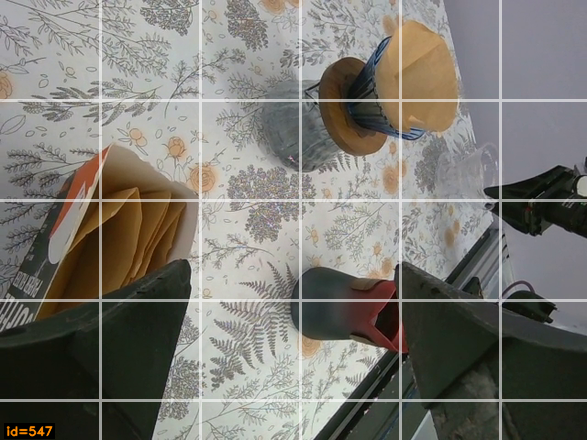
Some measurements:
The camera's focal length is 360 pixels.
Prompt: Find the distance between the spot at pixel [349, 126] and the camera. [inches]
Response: 13.9 in

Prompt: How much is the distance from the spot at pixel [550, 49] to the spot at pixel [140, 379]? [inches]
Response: 34.9 in

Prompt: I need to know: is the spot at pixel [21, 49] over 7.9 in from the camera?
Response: yes

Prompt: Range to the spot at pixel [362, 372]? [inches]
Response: 20.3 in

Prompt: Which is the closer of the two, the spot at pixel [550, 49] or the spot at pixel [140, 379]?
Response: the spot at pixel [140, 379]

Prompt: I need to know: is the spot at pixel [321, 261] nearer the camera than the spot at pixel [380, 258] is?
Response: yes

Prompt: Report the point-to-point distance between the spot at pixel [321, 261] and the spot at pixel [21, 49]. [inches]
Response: 14.3 in

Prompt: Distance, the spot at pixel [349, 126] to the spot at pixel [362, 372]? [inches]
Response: 13.9 in

